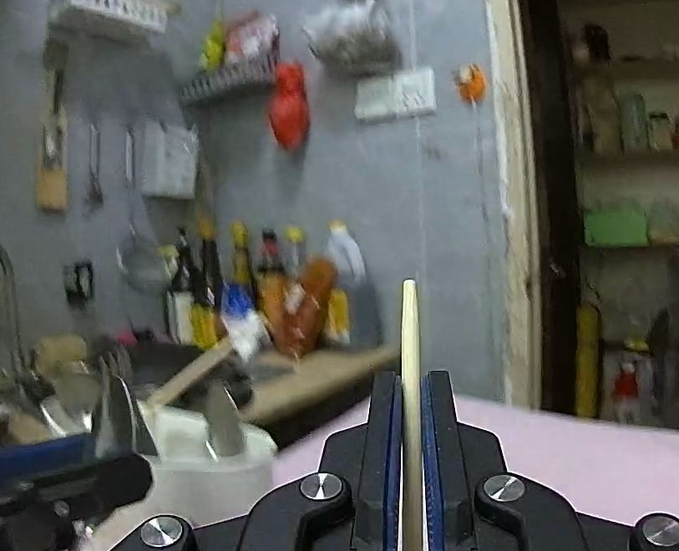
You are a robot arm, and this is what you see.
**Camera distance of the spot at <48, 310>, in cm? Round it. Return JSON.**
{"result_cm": 92}

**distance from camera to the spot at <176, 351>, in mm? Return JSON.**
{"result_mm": 810}

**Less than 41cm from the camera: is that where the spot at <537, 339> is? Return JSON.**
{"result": false}

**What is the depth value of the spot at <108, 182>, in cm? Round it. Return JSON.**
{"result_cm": 104}

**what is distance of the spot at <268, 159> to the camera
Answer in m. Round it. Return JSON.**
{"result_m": 1.18}

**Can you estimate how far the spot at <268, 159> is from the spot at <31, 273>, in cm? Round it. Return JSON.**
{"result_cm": 60}

